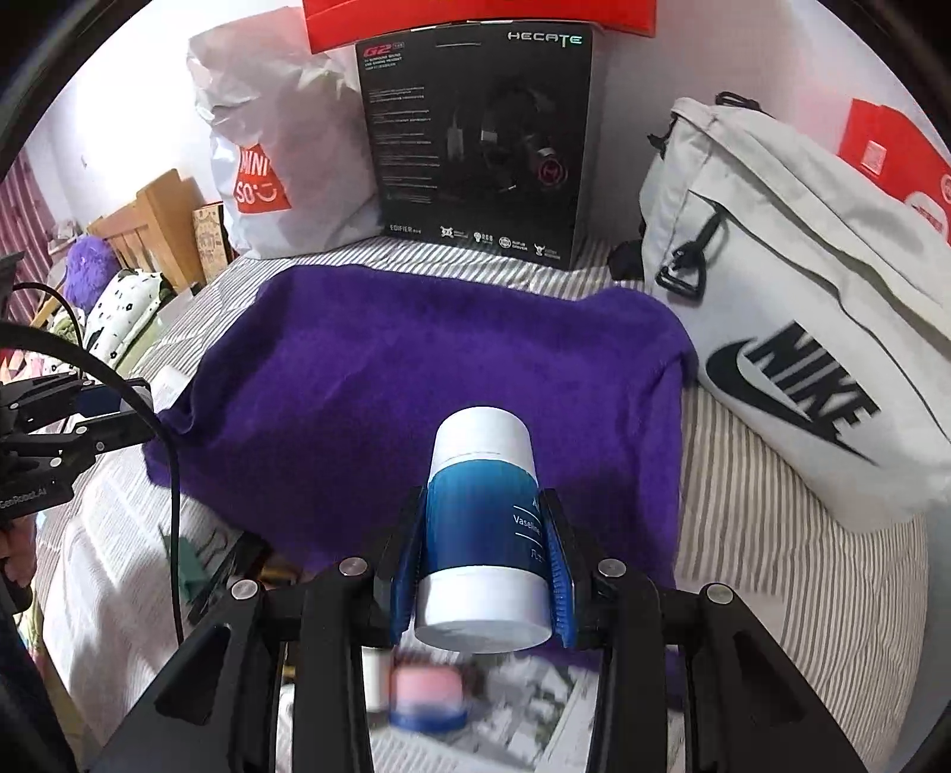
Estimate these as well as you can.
The width across the blue-and-white Vaseline stick seen at [483, 591] works out to 3.2 centimeters.
Looking through the camera, the white bag seen at [292, 167] is about 25.5 centimeters away.
In this image, the depth of the blue-and-white Vaseline stick seen at [483, 591] is roughly 7.6 centimeters.
